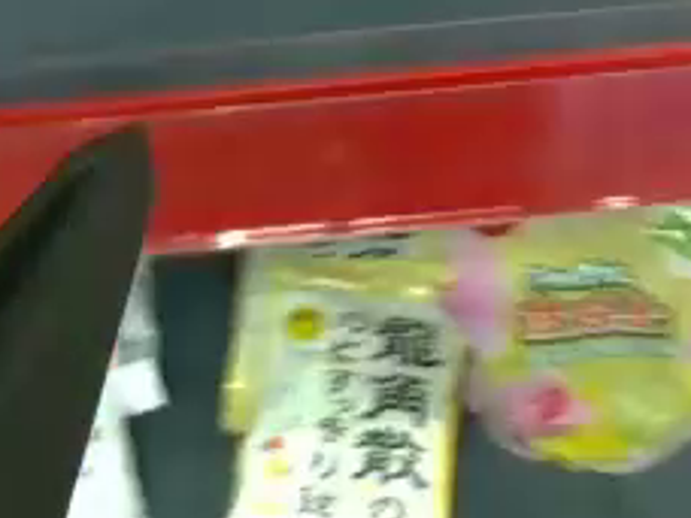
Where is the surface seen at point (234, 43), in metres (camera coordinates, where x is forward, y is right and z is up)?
(0.225, -0.025, 0.049)

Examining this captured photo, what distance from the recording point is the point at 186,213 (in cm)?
23.9

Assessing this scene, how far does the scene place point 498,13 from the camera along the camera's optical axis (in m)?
0.22

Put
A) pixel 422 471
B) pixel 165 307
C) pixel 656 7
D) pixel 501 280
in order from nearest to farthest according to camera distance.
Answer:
pixel 656 7 → pixel 501 280 → pixel 422 471 → pixel 165 307

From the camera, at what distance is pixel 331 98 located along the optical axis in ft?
0.73

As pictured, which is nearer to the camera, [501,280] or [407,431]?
[501,280]

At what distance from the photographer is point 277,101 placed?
8.86 inches

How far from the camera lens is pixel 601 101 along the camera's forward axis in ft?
0.72

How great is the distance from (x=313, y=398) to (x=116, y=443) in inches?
4.70

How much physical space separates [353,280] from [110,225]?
1.752ft

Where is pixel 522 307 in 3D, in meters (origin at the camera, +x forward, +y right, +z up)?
(0.499, 0.090, -0.024)

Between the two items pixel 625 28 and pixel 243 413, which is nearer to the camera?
pixel 625 28

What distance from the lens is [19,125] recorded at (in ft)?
0.76

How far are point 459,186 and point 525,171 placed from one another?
0.02 m

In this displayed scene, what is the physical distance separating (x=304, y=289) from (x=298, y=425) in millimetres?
91

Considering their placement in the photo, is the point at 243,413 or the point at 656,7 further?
the point at 243,413

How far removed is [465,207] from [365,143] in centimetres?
2.8

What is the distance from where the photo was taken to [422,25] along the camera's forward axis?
0.22 m

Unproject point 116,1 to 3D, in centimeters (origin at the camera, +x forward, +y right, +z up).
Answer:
(24.0, -5.4, 6.2)

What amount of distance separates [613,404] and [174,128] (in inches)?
14.61

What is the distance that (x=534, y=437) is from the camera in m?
0.56

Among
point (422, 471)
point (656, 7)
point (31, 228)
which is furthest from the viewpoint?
point (422, 471)

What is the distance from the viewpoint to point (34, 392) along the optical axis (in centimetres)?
9.6
